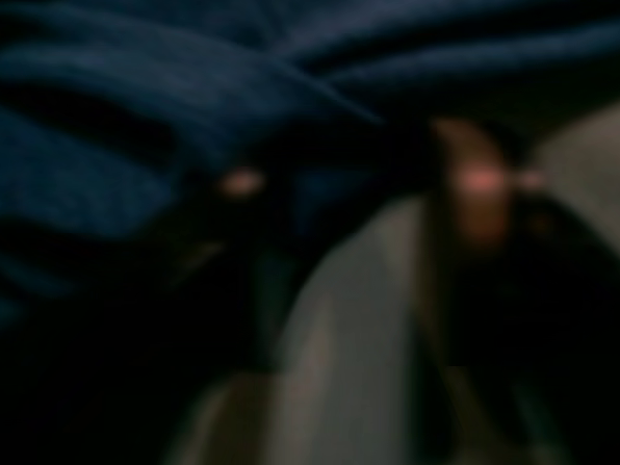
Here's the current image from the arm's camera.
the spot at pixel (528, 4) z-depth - 4 inches
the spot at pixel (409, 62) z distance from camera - 4 inches
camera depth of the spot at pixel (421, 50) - 4 inches
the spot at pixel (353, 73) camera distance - 4 inches
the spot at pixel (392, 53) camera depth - 4 inches
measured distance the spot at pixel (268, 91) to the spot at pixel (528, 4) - 2 inches
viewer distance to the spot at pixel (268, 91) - 4 inches
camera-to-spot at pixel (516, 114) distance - 4 inches
